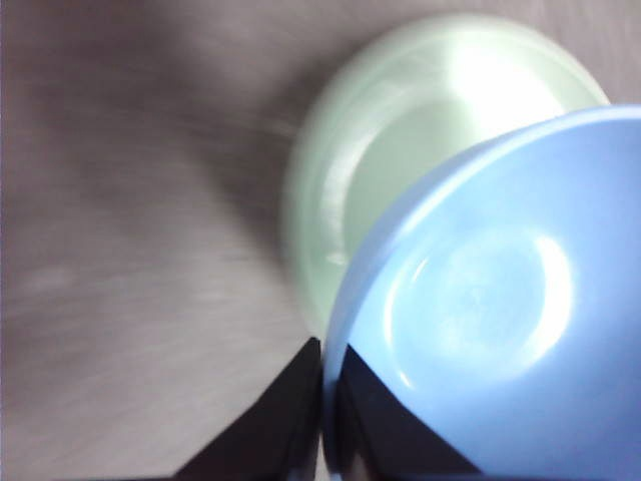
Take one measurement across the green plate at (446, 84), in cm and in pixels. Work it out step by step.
True size ≈ 18.5 cm
Opposite edges: (287, 240), (538, 34)
Apparent size = √((538 - 287)² + (240 - 34)²) = 325 px
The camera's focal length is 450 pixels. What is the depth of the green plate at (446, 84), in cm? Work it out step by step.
Depth = focal length × true size / apparent size = 450 × 18.5 / 325 = 25.6 cm
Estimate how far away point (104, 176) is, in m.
0.210
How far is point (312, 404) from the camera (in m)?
0.095
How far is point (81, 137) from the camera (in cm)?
20.8
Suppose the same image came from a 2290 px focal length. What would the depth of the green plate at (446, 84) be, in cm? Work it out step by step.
Depth = focal length × true size / apparent size = 2290 × 18.5 / 325 = 130.4 cm
